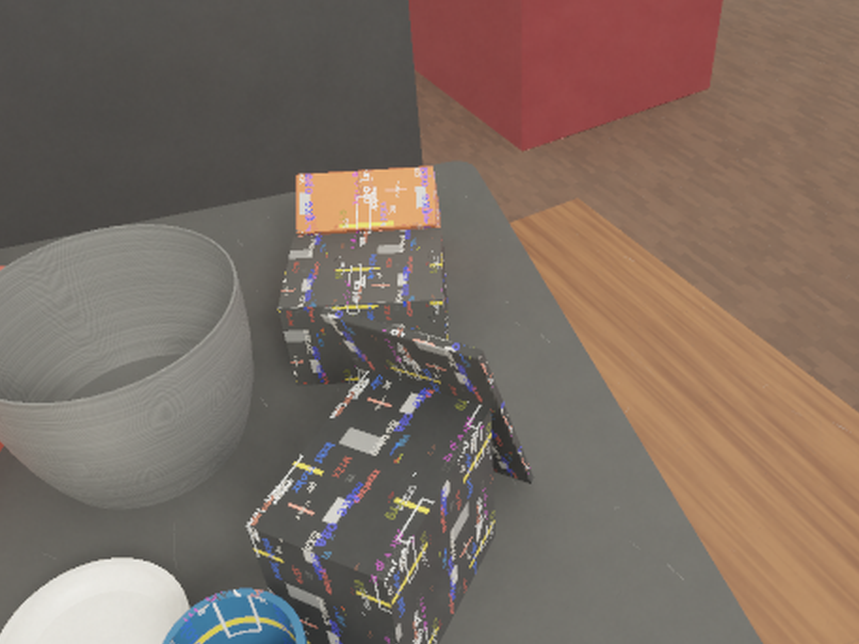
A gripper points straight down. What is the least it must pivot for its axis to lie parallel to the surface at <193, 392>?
2 degrees
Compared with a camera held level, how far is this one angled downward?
40 degrees
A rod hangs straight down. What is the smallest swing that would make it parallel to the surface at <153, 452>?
7 degrees
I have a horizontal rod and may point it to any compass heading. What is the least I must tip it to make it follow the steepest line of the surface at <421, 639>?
90 degrees
